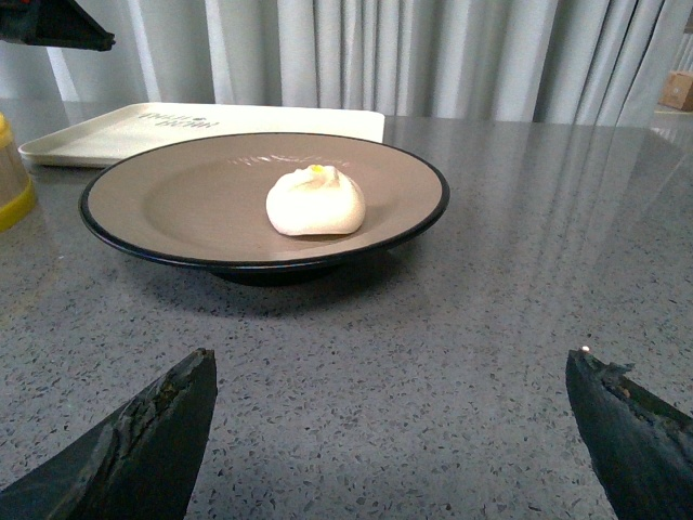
[request] hand right of the black-rimmed beige plate @ x=164, y=195?
(1) Yes
(2) No
[reply] (1)
[request] Toward the black-rimmed beige plate @ x=164, y=195: must the cream-white bun shift left or right in the frame?
(1) right
(2) left
[reply] (2)
[request] After a forward step of 33 cm, would the gripper's fingertips sit beyond the black-rimmed beige plate @ x=164, y=195?
(1) Yes
(2) No
[reply] (1)
[request] Would the gripper's fingertips stop short of the cream-white bun on a forward move of 10 cm?
(1) Yes
(2) No
[reply] (1)
